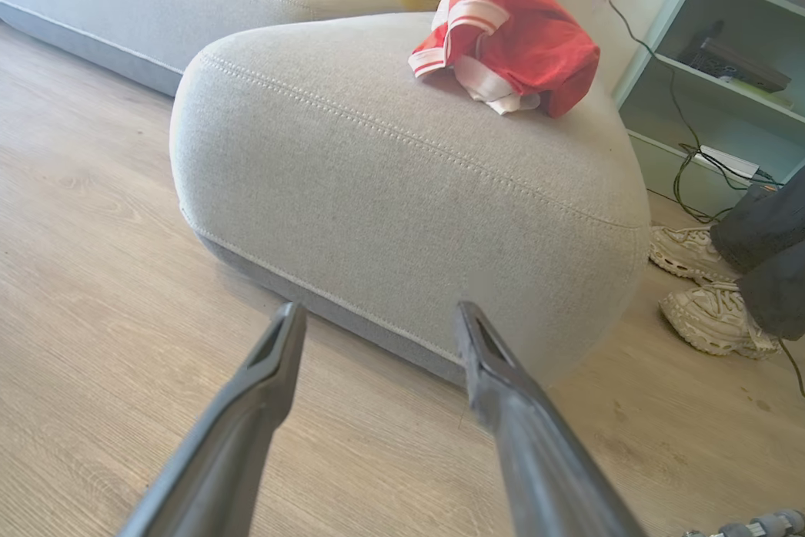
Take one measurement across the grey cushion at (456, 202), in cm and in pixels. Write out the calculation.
Physical span: about 52.4 cm
Edge pixels: (180, 86), (637, 279)
Span in the image = sqrt((637 - 180)^2 + (279 - 86)^2) = 496 px
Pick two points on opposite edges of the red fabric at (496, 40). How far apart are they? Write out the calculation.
Physical span: about 15.5 cm
Edge pixels: (442, 24), (595, 71)
Span in the image = sqrt((595 - 442)^2 + (71 - 24)^2) = 160 px
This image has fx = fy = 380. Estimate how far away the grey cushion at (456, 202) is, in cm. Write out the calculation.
Depth = focal length * physical span / span in the image = 380 * 52.4 / 496 = 40.1 cm
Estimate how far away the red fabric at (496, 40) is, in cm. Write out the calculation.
Depth = focal length * physical span / span in the image = 380 * 15.5 / 160 = 36.8 cm
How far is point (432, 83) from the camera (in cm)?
39.6
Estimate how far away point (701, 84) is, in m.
1.13
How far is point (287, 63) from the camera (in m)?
0.40
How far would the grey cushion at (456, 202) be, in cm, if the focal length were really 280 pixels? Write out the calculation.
Depth = focal length * physical span / span in the image = 280 * 52.4 / 496 = 29.6 cm
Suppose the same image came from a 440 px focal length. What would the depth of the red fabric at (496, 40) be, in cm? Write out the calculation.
Depth = focal length * physical span / span in the image = 440 * 15.5 / 160 = 42.6 cm
